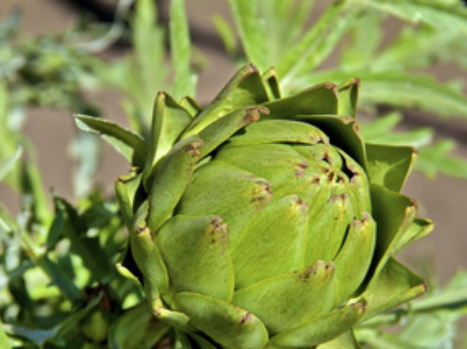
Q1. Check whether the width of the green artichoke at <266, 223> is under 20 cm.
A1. yes

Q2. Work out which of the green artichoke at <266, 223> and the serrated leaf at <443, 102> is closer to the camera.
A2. the green artichoke

